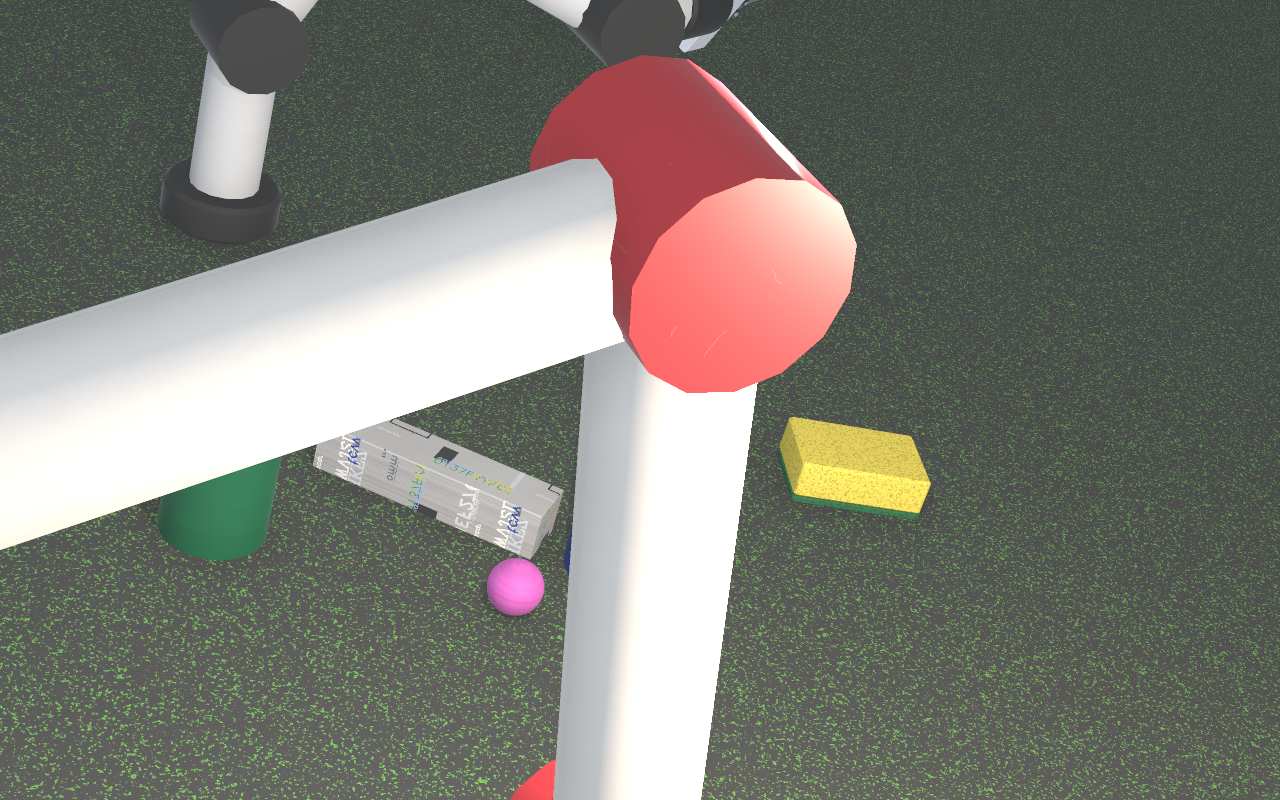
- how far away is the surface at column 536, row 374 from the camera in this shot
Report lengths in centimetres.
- Estimated at 163 centimeters.
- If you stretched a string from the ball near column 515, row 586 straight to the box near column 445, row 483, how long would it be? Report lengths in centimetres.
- It's about 12 centimeters.
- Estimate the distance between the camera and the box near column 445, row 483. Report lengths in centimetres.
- Around 140 centimeters.
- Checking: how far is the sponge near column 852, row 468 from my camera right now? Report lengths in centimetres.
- It's roughly 156 centimeters from the lens.
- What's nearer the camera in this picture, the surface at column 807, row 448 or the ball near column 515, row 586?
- Closer: the ball near column 515, row 586
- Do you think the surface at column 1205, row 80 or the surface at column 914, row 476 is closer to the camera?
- The surface at column 914, row 476 is in front.
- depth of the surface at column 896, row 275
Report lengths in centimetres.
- About 198 centimeters.
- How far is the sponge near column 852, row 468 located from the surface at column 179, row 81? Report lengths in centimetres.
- They're about 82 centimeters apart.
